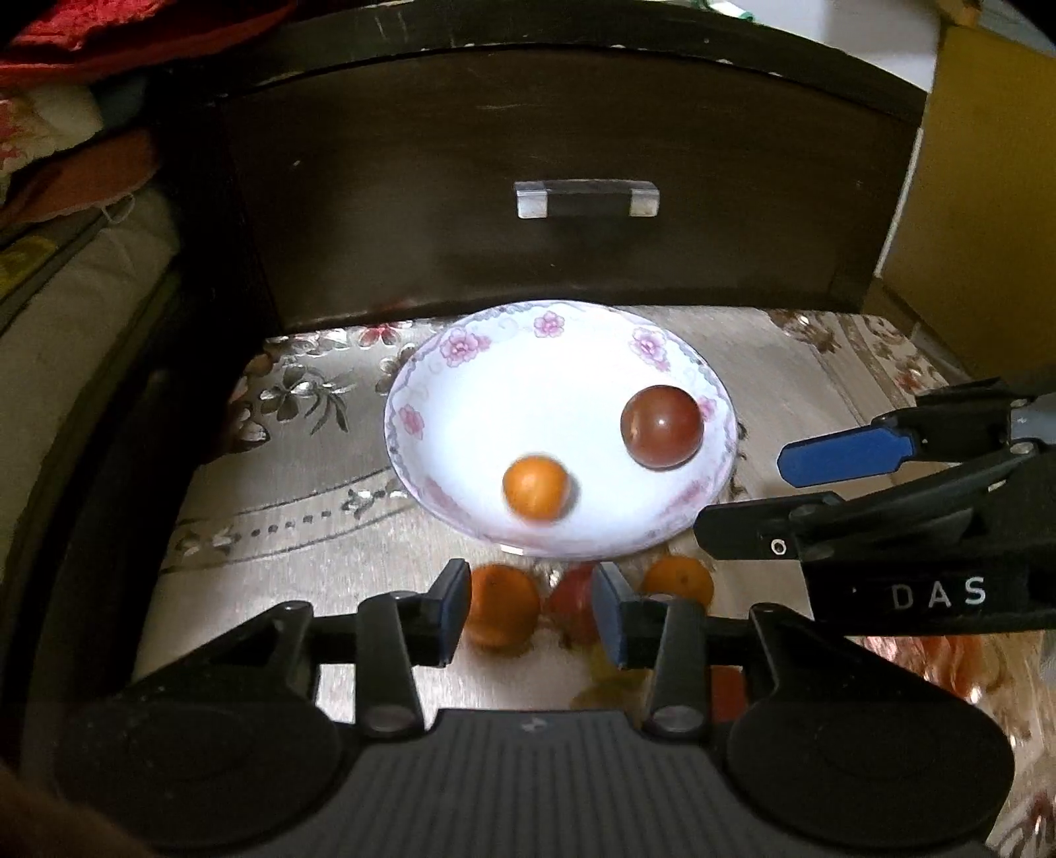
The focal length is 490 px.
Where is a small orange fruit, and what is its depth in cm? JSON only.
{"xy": [536, 488], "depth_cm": 22.4}
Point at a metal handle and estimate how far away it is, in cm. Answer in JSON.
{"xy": [587, 198], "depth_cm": 27.1}
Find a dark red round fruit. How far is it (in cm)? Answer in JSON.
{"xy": [662, 428], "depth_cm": 23.0}
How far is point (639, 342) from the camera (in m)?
0.297
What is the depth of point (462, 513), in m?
0.221
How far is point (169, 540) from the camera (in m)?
0.227
